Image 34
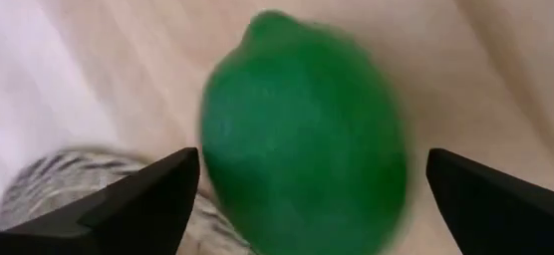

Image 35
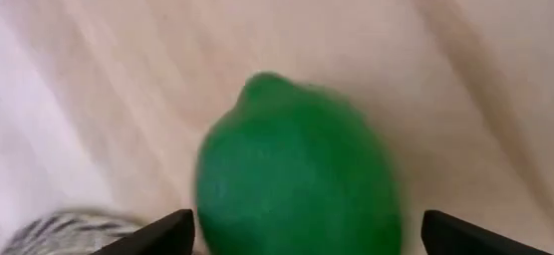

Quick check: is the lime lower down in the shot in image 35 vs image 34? Yes.
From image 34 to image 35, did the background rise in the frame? No.
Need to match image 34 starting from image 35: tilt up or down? Down.
